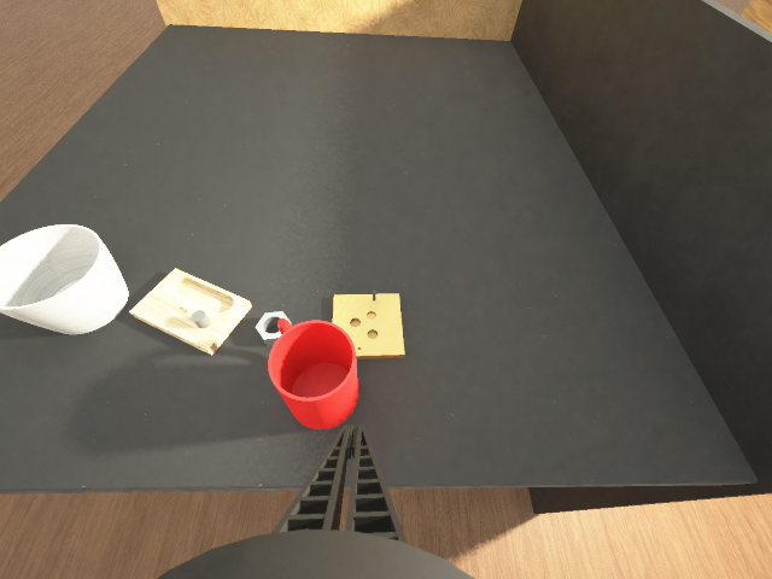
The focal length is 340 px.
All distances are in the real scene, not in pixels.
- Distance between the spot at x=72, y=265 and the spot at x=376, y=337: 0.424 meters
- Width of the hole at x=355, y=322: 0.014 meters
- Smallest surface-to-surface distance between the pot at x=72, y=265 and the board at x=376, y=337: 0.272 meters
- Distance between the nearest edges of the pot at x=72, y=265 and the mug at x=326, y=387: 0.222 meters
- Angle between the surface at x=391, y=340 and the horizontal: 0°
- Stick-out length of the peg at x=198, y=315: 0.019 meters
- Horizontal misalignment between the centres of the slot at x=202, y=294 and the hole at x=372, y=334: 0.237 meters
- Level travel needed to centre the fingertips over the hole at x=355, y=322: 0.187 meters
